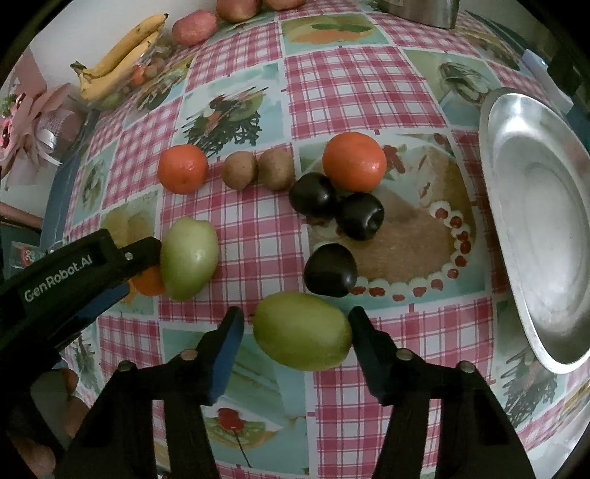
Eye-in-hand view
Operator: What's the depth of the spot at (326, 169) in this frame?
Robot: Somewhere near 11.7 centimetres.
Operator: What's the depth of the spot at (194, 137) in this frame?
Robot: Somewhere near 17.5 centimetres.
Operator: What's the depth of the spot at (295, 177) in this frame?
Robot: Somewhere near 14.4 centimetres.
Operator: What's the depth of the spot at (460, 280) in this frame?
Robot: Somewhere near 11.0 centimetres.
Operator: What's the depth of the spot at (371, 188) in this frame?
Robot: Somewhere near 11.5 centimetres.
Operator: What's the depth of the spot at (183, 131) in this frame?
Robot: Somewhere near 18.0 centimetres.
